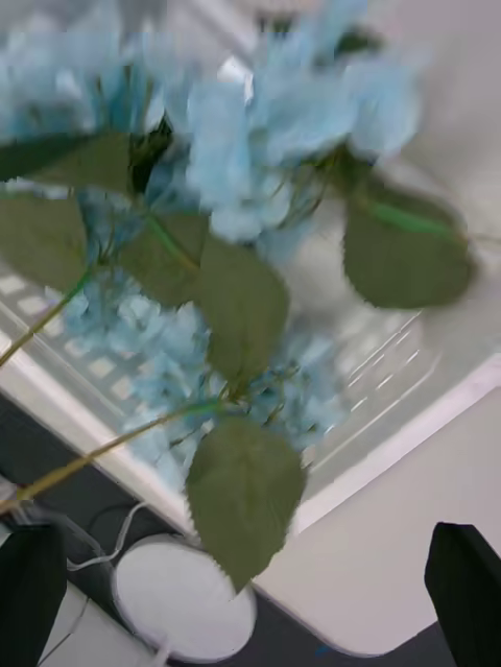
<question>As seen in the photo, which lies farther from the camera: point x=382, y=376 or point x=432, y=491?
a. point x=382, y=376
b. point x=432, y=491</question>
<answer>b</answer>
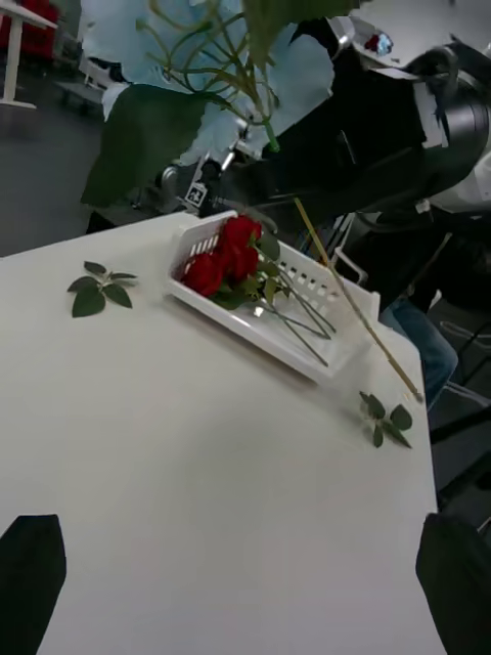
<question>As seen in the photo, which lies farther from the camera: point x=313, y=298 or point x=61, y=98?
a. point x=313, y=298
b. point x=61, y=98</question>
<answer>b</answer>
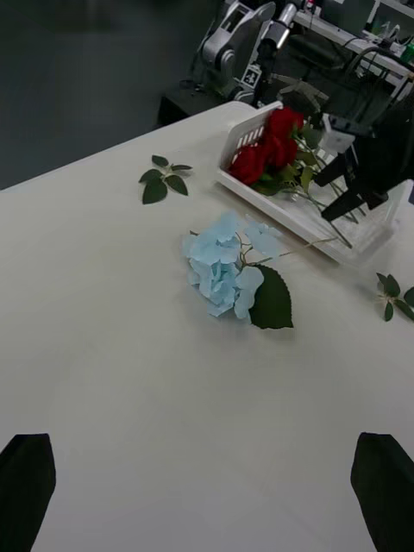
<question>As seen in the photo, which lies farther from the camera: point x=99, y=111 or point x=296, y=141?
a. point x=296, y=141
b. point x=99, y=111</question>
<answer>b</answer>
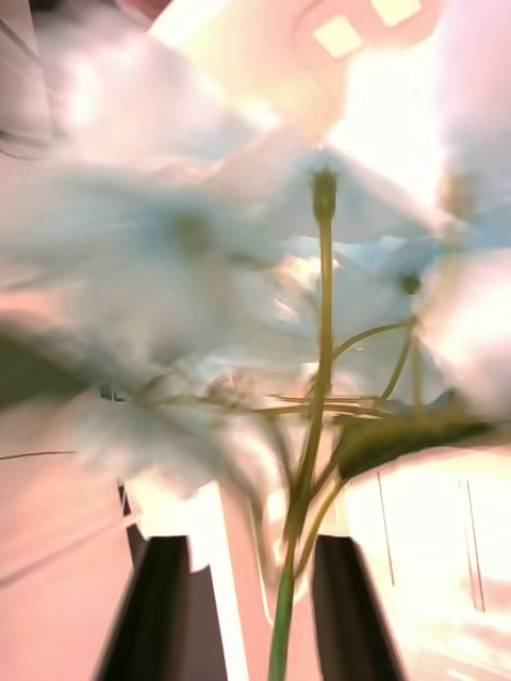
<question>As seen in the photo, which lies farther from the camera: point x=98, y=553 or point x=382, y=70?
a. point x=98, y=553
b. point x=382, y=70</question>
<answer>a</answer>
